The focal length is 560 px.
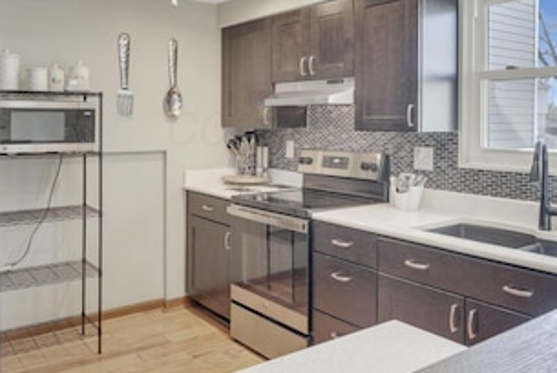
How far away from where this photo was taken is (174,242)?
4.16 metres

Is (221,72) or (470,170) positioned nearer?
(470,170)

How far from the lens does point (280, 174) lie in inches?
164

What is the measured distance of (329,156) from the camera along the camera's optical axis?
3701mm

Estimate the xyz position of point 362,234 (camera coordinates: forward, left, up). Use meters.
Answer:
(2.71, -0.40, -0.22)

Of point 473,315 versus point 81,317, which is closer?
point 473,315

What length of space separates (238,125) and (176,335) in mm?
1504

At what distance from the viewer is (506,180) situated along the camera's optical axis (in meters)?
2.73

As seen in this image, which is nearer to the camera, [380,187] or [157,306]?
[380,187]

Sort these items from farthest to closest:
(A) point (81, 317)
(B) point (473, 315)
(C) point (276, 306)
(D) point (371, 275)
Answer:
(A) point (81, 317) > (C) point (276, 306) > (D) point (371, 275) > (B) point (473, 315)

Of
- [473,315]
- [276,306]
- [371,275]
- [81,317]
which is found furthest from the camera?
[81,317]

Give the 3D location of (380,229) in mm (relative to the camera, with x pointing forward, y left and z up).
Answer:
(2597, -473, -189)

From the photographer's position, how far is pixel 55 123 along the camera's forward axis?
10.7 ft

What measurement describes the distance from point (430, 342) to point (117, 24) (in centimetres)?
318

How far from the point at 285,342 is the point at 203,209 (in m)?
1.16

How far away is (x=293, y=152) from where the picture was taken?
409 centimetres

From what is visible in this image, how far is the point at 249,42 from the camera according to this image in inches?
153

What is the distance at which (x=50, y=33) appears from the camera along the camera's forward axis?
347cm

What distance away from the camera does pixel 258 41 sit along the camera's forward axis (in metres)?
3.78

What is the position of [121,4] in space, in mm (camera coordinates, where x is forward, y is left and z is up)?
(3720, 1083, 1257)

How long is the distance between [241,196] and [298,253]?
666 millimetres

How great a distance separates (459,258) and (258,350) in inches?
62.2

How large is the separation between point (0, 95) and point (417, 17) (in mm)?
2310
